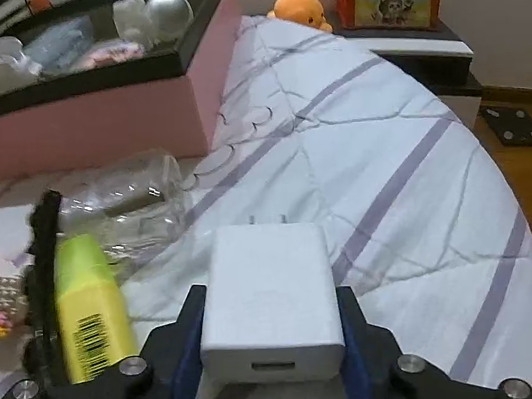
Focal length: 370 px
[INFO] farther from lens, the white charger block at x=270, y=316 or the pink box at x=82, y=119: The pink box
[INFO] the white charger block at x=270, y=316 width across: 3.7 cm
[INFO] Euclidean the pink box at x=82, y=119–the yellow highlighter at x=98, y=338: 11.7 cm
